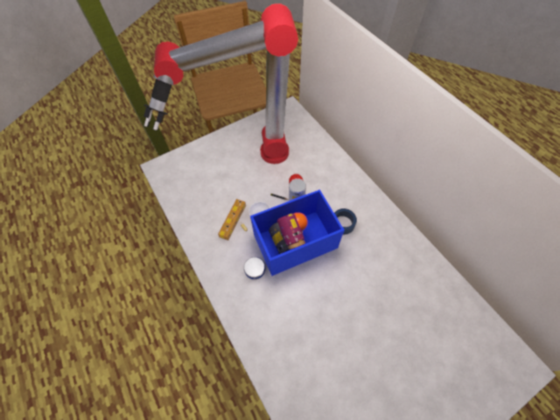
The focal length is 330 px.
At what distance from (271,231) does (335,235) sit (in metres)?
0.263

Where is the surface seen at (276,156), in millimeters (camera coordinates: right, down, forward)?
(-15, -255, 1549)

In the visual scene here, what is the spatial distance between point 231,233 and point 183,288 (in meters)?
0.725

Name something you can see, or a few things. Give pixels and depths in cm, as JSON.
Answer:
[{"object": "jar", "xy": [291, 231], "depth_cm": 118.8}, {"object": "can", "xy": [297, 189], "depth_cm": 137.9}, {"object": "box", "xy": [232, 220], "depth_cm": 139.5}]

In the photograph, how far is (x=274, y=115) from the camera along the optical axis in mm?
1349

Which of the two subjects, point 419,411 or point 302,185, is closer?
point 419,411

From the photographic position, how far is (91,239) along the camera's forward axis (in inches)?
81.73

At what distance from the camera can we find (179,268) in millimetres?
1971

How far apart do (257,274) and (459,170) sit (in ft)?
2.682

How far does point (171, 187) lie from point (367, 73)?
0.985m

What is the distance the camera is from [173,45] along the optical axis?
1.273 meters

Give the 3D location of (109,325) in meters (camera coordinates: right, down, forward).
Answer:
(-0.942, 0.642, 1.809)

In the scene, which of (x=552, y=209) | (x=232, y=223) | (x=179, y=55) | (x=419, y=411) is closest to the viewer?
(x=552, y=209)

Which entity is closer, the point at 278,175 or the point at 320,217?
the point at 320,217

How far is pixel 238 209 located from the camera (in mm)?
1420

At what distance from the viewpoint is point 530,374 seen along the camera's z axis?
3.668ft

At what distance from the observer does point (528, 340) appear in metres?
1.221

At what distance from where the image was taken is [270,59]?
1.140 m
